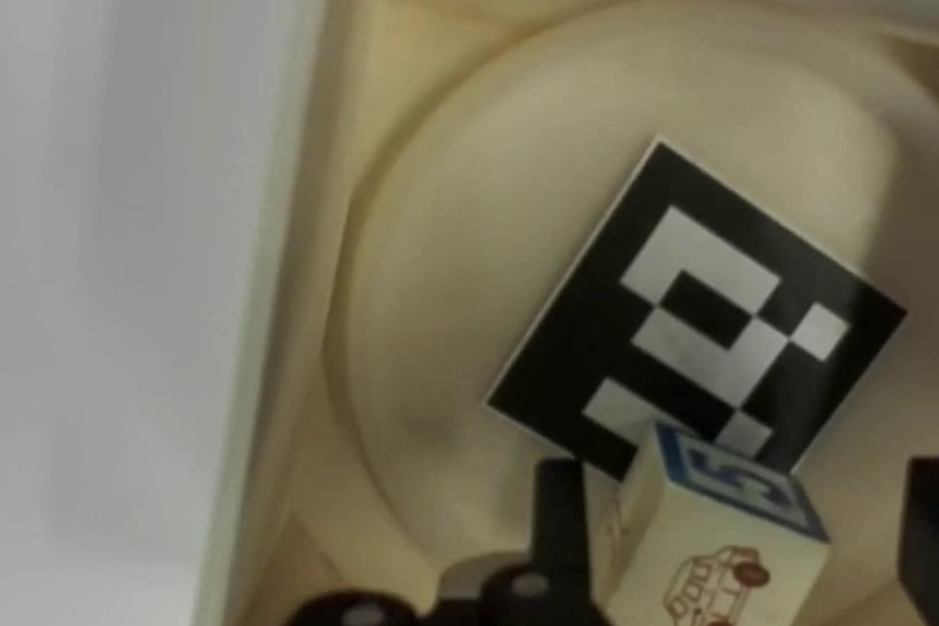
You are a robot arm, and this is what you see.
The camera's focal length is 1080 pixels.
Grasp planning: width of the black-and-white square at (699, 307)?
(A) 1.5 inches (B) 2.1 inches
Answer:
B
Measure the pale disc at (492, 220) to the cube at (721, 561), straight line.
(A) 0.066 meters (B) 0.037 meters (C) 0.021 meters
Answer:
A
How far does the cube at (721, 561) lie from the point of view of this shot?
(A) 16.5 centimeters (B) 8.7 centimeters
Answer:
A
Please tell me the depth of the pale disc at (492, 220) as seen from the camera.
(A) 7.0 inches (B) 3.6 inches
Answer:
A
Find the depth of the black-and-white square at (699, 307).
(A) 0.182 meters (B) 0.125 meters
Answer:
A
